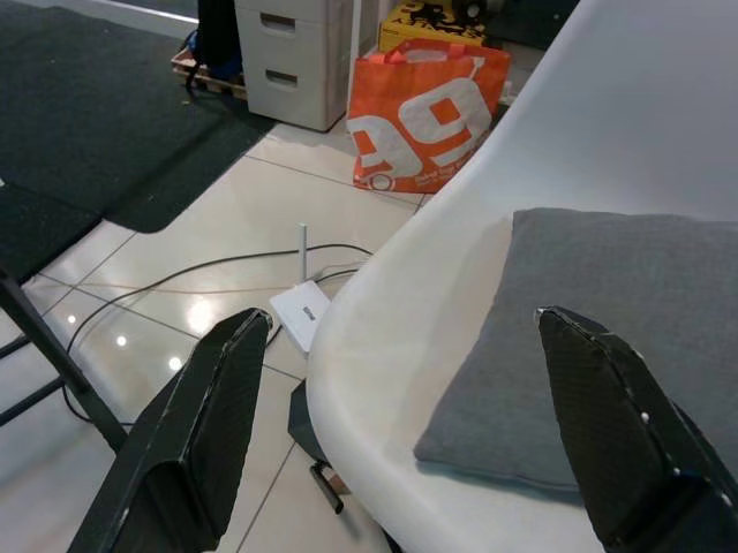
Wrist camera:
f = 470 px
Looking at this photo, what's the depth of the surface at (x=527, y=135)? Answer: 48.2 cm
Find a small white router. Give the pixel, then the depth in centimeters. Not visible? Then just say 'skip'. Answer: (x=303, y=315), 86.1 cm
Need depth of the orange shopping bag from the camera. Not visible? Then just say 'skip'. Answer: 97.9 cm
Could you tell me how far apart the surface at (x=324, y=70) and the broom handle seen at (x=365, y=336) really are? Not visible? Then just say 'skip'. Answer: skip
